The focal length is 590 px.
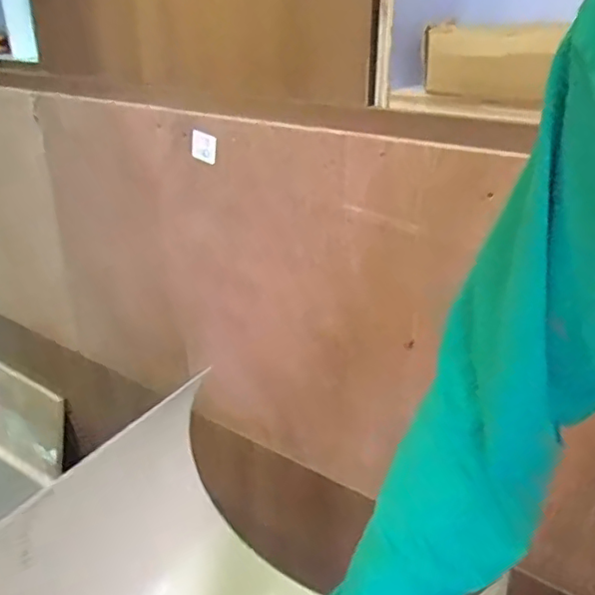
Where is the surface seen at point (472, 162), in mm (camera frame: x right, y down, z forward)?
(193, -149, 649)

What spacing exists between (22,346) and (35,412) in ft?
0.564

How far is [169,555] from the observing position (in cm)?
60.2

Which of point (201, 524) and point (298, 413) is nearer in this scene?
point (201, 524)

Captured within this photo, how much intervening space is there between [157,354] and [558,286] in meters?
0.888

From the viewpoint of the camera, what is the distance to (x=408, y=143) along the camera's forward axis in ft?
2.247

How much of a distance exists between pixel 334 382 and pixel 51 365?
0.861m

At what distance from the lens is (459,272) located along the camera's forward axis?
71.2cm

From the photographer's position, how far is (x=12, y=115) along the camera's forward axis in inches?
41.68

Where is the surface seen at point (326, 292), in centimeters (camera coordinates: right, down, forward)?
(4.3, -0.8, 86.3)

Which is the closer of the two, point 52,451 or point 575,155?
point 575,155

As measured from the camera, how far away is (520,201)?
0.317 m

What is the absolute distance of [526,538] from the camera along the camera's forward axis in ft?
1.292

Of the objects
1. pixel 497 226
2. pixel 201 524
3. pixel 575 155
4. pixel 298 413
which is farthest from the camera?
pixel 298 413

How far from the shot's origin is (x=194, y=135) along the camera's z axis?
86.0 centimetres

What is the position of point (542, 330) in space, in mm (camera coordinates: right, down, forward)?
(131, 18, 316)

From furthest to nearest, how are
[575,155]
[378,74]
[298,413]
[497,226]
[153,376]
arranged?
[153,376] > [298,413] > [378,74] > [497,226] > [575,155]

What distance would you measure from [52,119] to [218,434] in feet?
2.009

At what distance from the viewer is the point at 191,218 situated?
0.918m

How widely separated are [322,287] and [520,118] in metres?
0.356

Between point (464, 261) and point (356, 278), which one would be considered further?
point (356, 278)

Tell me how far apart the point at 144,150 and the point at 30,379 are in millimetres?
826

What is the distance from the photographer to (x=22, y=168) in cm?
116.2
